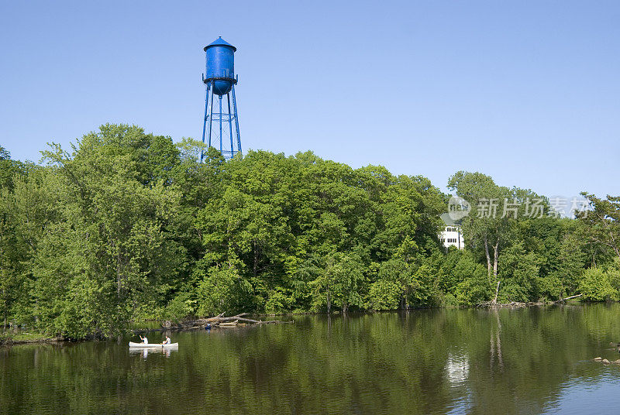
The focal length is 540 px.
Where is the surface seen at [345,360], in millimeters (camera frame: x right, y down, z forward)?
(2870, 12457, 43656)

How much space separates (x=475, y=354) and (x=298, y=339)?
18.4 meters

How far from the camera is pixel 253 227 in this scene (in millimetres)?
78500

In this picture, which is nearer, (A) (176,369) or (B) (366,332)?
(A) (176,369)

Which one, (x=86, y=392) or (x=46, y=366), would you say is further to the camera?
(x=46, y=366)

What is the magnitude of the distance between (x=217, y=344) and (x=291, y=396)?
2259 centimetres

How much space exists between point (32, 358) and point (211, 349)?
50.2 feet

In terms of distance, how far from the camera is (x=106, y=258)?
54.4 meters

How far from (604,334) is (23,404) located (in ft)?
172

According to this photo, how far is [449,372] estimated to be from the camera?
37750mm

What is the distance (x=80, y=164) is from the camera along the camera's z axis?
5803 cm

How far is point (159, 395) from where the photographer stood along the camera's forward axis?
3294 cm

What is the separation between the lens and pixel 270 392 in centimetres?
3353

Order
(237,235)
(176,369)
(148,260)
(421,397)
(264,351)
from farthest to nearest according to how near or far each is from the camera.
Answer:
(237,235) > (148,260) > (264,351) > (176,369) > (421,397)

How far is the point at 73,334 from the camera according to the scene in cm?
5541

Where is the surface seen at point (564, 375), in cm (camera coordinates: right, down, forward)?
(1700, 1125, 3581)

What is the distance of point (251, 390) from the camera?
34000 mm

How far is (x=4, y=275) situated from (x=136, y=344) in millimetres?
17807

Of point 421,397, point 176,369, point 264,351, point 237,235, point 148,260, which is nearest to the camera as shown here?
point 421,397

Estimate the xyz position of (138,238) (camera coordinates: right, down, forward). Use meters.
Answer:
(-17.32, 3.09, 54.12)

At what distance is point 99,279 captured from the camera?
2090 inches

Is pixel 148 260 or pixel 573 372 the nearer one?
pixel 573 372

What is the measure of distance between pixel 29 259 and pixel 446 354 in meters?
47.8
